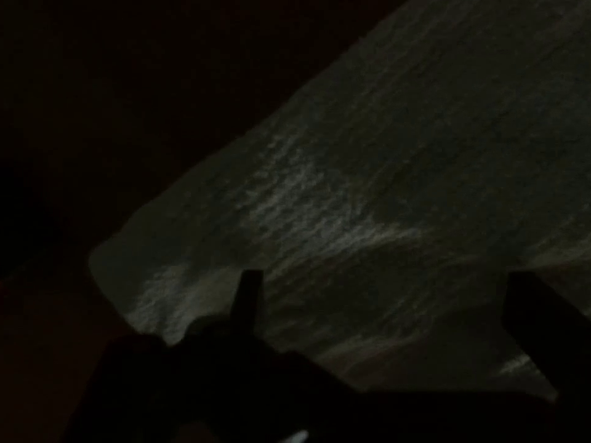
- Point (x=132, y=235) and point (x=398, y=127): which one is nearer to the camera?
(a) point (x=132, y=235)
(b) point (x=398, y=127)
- (b)
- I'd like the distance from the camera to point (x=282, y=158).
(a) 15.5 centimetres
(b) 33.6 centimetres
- (a)
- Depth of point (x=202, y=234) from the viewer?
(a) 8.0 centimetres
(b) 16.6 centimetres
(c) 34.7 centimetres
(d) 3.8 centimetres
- (b)
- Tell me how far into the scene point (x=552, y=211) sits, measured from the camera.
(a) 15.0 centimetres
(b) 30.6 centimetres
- (a)
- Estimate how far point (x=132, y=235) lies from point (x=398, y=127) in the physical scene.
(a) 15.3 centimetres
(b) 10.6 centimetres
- (b)
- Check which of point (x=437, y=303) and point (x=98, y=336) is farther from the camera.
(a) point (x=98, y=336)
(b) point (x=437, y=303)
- (a)
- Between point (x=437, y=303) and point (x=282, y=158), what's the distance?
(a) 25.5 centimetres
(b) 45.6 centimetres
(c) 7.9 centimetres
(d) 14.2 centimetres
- (c)
